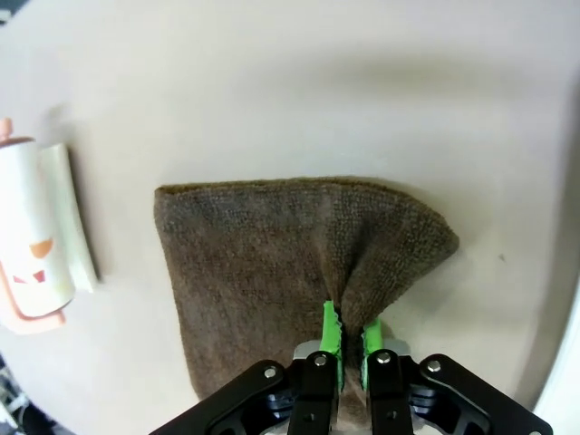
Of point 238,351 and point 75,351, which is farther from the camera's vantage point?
point 75,351

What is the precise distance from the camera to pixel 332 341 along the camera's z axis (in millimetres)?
113

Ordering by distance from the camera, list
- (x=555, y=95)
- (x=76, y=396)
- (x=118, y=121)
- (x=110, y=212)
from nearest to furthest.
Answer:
(x=555, y=95)
(x=118, y=121)
(x=110, y=212)
(x=76, y=396)

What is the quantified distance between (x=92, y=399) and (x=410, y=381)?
0.37m

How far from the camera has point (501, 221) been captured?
124mm

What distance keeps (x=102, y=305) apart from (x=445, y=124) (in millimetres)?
256

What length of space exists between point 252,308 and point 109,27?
7.29 inches

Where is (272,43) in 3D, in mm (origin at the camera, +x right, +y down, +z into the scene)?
(-6, -82, 132)

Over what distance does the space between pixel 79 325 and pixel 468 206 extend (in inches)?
12.24

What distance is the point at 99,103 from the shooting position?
6.74 inches

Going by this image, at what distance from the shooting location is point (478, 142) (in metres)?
0.12

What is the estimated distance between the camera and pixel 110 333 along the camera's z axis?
23.6 centimetres

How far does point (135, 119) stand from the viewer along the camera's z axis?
166mm

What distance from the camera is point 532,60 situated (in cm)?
9.8

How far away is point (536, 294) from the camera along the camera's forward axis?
0.411 ft

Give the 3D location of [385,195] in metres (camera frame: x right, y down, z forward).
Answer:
(0.041, -0.013, 0.131)

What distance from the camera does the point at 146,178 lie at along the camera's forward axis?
0.17 meters

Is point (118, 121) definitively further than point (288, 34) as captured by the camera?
Yes

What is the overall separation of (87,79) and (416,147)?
0.19 meters

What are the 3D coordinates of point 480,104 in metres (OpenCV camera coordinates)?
(0.080, -0.050, 0.113)

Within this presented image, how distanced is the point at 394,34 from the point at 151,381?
28.8 centimetres

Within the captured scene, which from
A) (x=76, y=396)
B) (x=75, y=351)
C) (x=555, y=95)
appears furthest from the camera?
(x=76, y=396)

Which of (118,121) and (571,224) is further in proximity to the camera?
(118,121)
